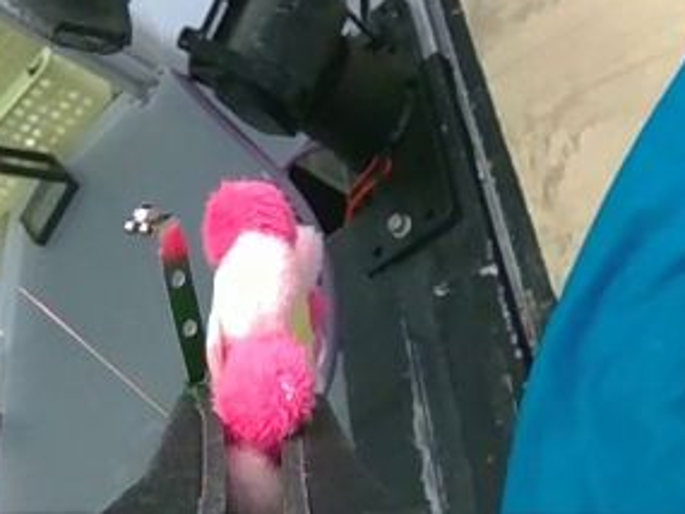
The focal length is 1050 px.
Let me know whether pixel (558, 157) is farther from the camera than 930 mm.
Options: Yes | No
No
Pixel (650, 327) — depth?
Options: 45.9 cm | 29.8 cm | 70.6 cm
45.9 cm
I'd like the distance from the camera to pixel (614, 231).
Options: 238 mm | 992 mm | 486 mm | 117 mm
486 mm
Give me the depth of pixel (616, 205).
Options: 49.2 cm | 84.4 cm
49.2 cm
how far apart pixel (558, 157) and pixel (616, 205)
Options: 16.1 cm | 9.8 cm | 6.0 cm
6.0 cm
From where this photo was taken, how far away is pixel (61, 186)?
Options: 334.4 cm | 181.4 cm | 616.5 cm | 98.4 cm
98.4 cm
